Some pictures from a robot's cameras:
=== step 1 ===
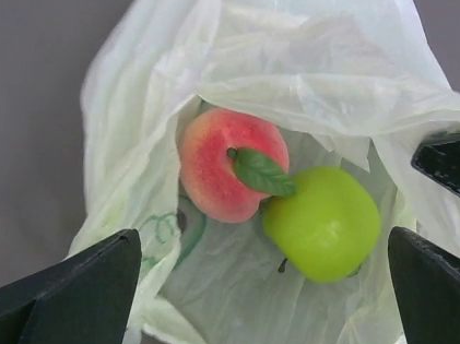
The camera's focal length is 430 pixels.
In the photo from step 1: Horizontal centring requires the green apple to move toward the left.
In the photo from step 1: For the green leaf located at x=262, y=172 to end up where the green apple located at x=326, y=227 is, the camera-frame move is 4 centimetres to the right, 3 centimetres down and 0 centimetres forward.
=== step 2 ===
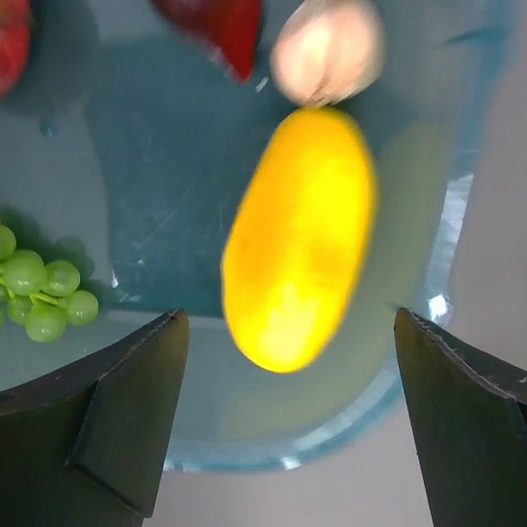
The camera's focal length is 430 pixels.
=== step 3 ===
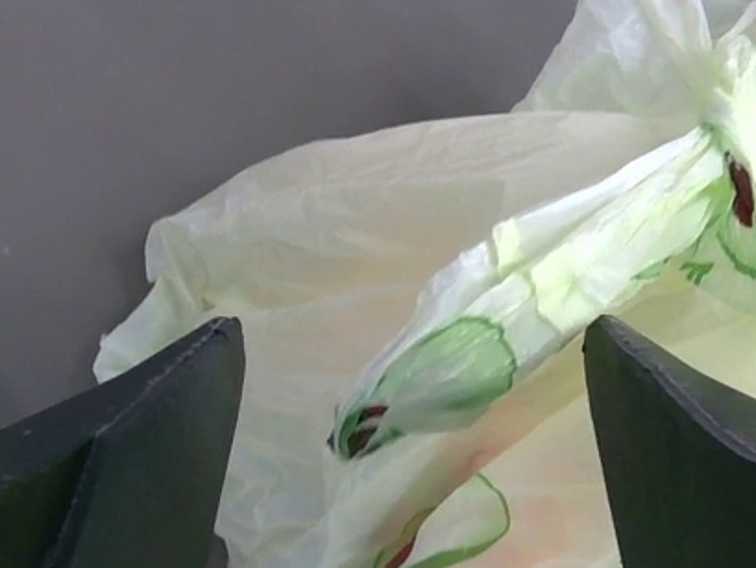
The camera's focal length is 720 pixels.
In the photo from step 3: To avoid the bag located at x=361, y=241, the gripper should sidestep right.
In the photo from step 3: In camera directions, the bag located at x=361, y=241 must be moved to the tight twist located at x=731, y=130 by 10 centimetres to the right, 3 centimetres up and 5 centimetres back.
